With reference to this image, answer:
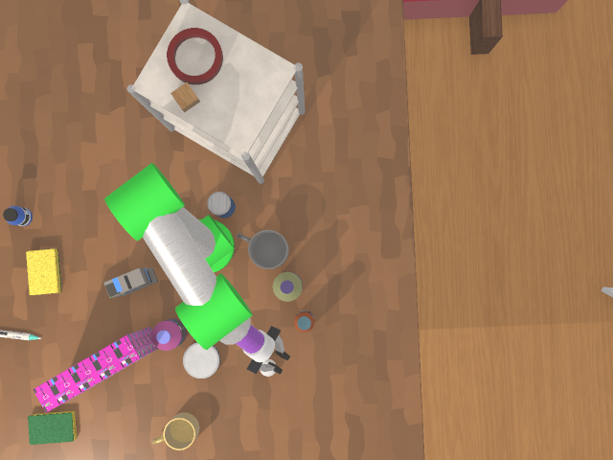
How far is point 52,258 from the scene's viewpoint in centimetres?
224.0

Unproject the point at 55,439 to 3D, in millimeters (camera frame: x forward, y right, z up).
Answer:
(2227, -584, -486)

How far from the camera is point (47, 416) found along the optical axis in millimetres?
2229

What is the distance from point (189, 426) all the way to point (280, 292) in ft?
1.320

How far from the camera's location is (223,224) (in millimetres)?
2267

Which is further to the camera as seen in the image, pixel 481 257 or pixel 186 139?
pixel 481 257

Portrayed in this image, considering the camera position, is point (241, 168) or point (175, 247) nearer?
point (175, 247)

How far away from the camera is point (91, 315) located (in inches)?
89.37

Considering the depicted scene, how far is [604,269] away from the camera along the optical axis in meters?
2.977

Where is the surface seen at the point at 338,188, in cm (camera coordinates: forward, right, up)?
(227.7, 7.6, 9.9)

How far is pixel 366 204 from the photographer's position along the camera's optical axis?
2.275 metres

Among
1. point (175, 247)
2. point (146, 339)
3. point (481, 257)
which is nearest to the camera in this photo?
point (175, 247)

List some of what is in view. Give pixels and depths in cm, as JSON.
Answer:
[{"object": "box", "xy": [130, 282], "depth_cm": 209.4}]

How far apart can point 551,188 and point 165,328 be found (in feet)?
4.627

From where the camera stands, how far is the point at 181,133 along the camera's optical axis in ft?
7.466

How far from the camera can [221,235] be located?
83.90 inches

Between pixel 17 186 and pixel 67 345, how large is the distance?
0.396 meters

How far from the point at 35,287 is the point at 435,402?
4.338ft
